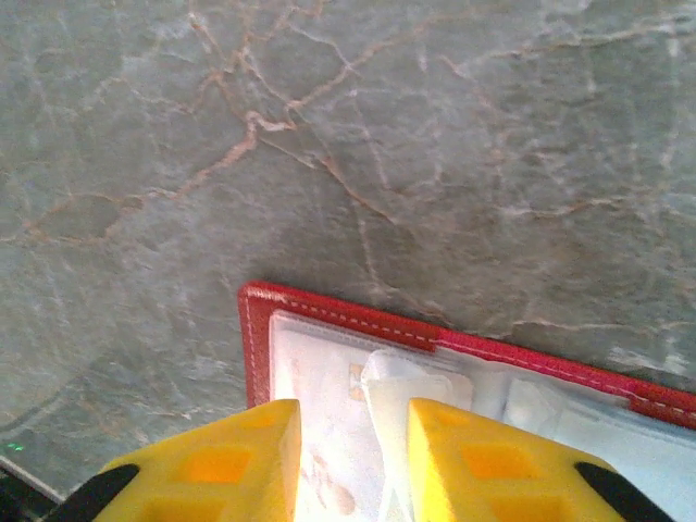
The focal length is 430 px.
- In image terms, is the card holder at pixel (x=258, y=332) left of the end effector?
- yes
- Going 4 in along the direction the fingers point: short of the card holder at pixel (x=258, y=332) still?
- no
